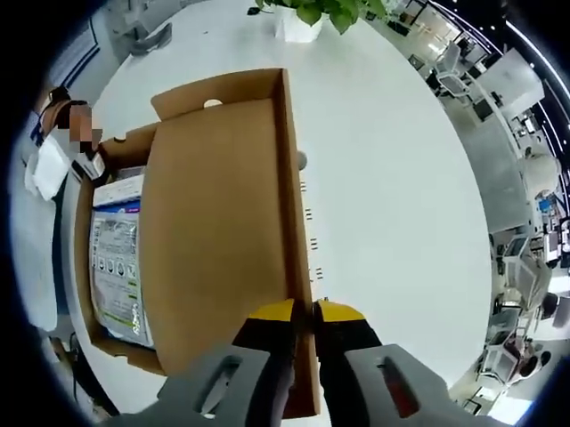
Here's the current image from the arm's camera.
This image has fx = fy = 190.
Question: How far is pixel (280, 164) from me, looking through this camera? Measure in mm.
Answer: 161 mm.

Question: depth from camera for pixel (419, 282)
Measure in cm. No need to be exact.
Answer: 27 cm.

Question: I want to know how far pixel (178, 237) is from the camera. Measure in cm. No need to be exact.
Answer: 14 cm.

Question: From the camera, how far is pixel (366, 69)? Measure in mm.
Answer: 384 mm.

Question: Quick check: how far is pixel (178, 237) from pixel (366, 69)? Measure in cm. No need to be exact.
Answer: 58 cm.

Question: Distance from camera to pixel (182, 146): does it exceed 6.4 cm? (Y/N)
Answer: Y.

